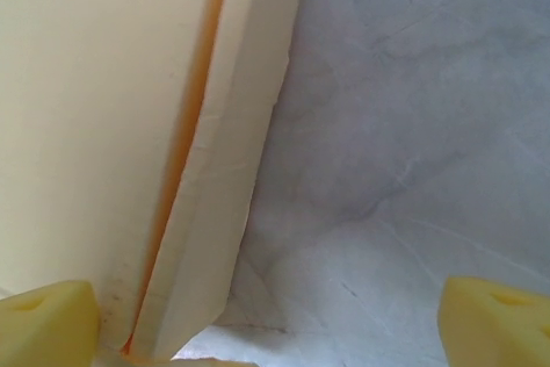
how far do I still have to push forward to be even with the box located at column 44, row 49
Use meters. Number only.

0.034

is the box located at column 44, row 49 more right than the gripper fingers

no

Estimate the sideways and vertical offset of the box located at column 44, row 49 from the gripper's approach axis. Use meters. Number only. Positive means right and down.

-0.051, -0.043

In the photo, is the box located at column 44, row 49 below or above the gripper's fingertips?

above

